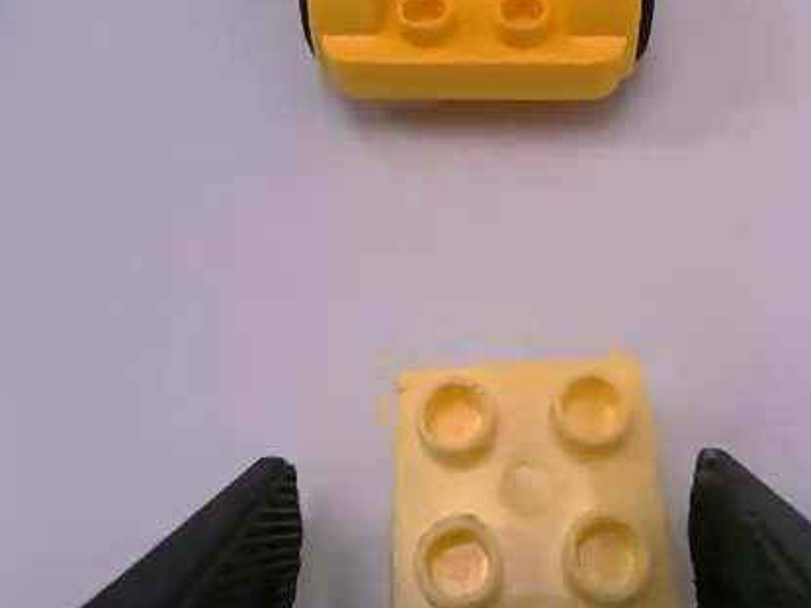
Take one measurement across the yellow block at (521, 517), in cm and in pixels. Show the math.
Physical span ≈ 3.1 cm
Edges: (393, 517), (663, 517)
Span in the image = 663 − 393 = 270 px
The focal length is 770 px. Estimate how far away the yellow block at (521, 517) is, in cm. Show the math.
Depth = focal length × physical span / span in the image = 770 × 3.1 / 270 = 8.8 cm
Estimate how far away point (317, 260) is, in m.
0.130
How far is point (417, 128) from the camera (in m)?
0.144
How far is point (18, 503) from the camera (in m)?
0.109
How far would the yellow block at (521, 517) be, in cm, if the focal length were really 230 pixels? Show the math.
Depth = focal length × physical span / span in the image = 230 × 3.1 / 270 = 2.6 cm
